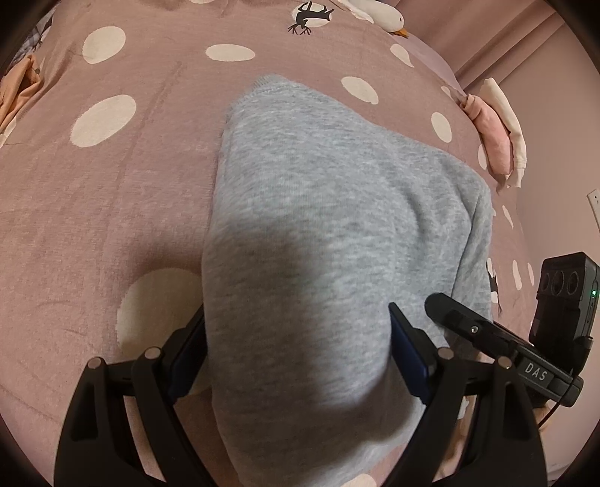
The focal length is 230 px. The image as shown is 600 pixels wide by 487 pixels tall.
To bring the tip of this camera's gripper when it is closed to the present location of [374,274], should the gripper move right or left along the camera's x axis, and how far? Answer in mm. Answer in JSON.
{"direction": "right", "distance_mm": 29}

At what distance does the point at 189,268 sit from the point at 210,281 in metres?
0.050

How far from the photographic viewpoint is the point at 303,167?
0.296 ft

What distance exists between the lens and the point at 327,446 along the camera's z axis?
6.4cm

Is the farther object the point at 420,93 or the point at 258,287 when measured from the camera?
the point at 420,93

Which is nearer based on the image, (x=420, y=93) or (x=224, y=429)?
(x=224, y=429)

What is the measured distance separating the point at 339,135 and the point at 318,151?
2.0 cm

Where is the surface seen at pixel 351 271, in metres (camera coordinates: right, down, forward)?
(0.019, 0.009, 0.083)

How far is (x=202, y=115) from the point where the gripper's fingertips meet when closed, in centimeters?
17.0

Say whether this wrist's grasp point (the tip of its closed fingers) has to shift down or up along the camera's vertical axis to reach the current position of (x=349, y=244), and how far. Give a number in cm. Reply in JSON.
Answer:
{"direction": "up", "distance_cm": 3.6}

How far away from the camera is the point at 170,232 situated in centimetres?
12.3

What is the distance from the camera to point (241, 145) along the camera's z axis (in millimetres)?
95

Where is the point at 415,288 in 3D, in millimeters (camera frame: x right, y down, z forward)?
(70, 25, 128)

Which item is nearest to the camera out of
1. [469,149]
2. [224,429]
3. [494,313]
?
[224,429]

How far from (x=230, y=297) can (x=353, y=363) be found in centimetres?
4.9

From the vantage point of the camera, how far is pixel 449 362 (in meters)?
0.064

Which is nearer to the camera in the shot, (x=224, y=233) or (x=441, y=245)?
(x=224, y=233)

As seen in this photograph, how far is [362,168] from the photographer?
0.102 meters

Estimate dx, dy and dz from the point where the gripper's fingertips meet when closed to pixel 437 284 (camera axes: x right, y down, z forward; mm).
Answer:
(91, -10, 2)

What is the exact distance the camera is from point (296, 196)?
8.5 centimetres

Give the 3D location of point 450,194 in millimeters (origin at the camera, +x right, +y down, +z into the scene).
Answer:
(99, -35, 127)

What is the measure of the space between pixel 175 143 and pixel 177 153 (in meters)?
0.011

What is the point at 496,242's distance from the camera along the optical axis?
32.2cm

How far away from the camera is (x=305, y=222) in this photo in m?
0.083

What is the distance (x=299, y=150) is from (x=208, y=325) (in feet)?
0.259

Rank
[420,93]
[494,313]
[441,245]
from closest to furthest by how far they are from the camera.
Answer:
[441,245] → [494,313] → [420,93]

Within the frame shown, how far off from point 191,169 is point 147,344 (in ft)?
0.375
